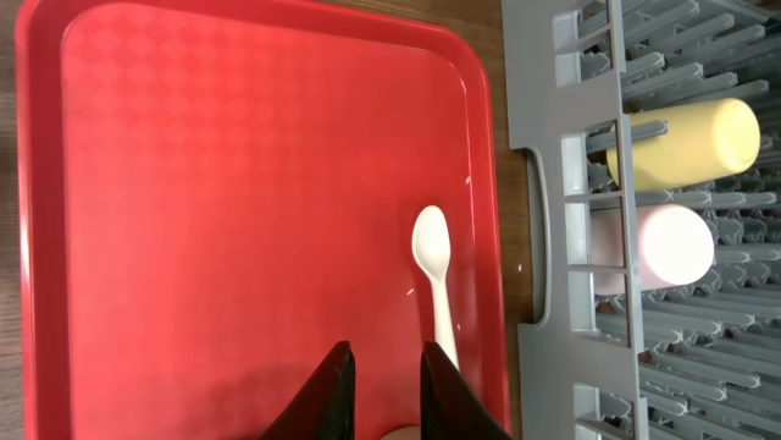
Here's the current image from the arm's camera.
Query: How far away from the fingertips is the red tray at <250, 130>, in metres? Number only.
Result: 0.207
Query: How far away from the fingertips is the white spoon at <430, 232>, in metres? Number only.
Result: 0.203
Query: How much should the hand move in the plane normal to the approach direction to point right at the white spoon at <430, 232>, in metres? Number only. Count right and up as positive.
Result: 0.029, -0.065
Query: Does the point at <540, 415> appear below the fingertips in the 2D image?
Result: yes
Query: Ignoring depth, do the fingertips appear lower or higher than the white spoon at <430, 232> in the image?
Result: lower
